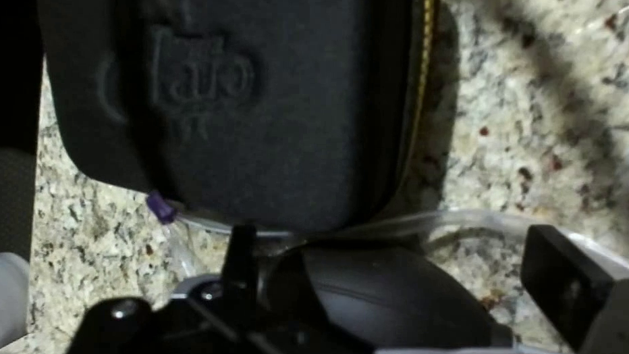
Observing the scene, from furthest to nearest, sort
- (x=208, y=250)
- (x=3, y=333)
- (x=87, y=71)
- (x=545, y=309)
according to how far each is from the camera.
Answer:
(x=3, y=333) → (x=208, y=250) → (x=87, y=71) → (x=545, y=309)

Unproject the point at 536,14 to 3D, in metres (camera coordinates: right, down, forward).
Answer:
(0.073, -0.053, 0.167)

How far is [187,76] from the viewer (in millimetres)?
156

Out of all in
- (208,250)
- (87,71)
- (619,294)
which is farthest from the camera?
(208,250)

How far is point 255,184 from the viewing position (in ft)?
0.52

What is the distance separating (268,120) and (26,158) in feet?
5.62

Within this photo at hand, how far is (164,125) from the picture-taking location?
0.16m

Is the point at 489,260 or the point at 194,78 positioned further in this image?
the point at 489,260

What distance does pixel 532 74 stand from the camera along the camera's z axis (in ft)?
0.56

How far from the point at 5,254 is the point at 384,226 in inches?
73.73

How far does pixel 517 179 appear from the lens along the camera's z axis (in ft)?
0.59

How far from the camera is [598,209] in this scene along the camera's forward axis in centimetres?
17.0

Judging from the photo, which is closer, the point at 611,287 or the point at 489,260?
the point at 611,287

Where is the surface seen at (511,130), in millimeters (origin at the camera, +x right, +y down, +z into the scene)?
(69, -16, 176)

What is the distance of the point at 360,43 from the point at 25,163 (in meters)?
1.75

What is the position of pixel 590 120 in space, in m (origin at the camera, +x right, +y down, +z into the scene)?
(0.091, -0.018, 0.166)

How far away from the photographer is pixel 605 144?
0.17 metres

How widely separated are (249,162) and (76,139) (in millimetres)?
75

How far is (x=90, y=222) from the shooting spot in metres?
0.27

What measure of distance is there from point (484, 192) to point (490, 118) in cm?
2.7

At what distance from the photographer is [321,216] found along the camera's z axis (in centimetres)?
15.3

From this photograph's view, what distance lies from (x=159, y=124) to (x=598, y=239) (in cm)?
15.4

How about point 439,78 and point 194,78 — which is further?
point 439,78
